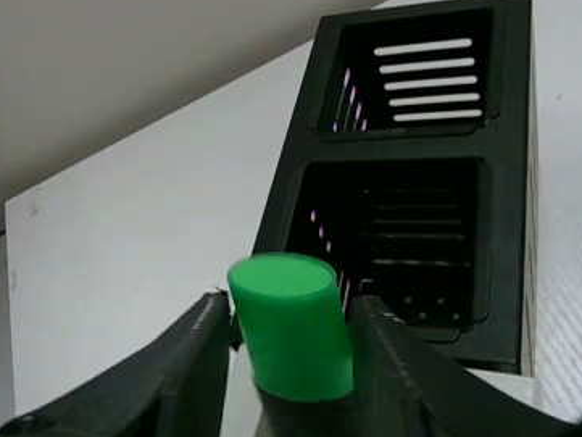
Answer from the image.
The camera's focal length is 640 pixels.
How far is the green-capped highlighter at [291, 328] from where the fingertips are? 0.6 inches
